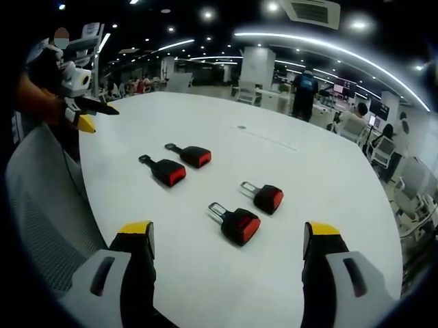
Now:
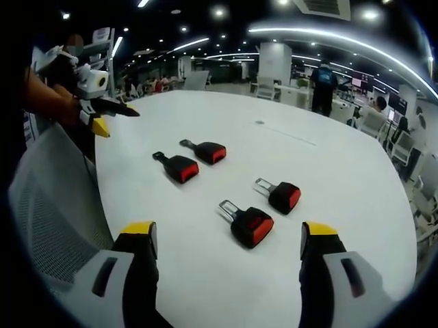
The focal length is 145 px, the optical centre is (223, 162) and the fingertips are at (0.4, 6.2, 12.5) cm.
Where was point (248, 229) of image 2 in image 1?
[238, 228]
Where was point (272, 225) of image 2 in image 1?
[259, 225]
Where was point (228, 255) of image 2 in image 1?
[220, 253]
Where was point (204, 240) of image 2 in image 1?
[197, 240]
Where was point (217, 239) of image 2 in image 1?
[208, 238]
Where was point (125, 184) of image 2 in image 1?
[112, 186]
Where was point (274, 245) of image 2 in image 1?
[261, 243]
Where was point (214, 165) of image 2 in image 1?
[200, 168]
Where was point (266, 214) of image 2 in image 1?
[253, 215]
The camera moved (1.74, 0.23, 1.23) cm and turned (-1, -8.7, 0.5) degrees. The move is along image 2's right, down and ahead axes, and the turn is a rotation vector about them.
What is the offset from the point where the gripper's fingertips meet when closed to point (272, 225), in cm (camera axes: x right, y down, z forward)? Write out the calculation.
In image 1: (259, 225)
Lens distortion: too large to triangulate
Estimated depth ≈ 18.3 cm
Right of the camera ≈ 7.0 cm
Down from the camera ≈ 9.0 cm
From the fingertips = (right, down, depth) − fingertips = (7.0, 9.0, 18.3) − (0.4, 6.2, 12.5) = (6.6, 2.8, 5.8) cm
Is that point where the fingertips would close? no
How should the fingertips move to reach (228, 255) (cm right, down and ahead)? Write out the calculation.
In image 1: (220, 253)
Lens distortion: large, but it mostly cancels out here
Corrected for the turn = (220, 253) rotated by (1, 8.7, -0.5) degrees = (243, 250)
Parallax in x = 243 − 228 = 15 px
Pixels from centre = 243 − 223 = 20 px
Depth = (focal length × move right − pixels from centre × move ahead) / parallax = (145 × 1.74 − 20 × 1.23) / 15 = (252.3 − 24.6) / 15 = 227.7 / 15 = 15.2 cm
Right of the camera ≈ 0.6 cm
Down from the camera ≈ 11.5 cm
From the fingertips = (right, down, depth) − fingertips = (0.6, 11.5, 15.2) − (0.4, 6.2, 12.5) = (0.2, 5.3, 2.7) cm
Is that point where the fingertips would close? no
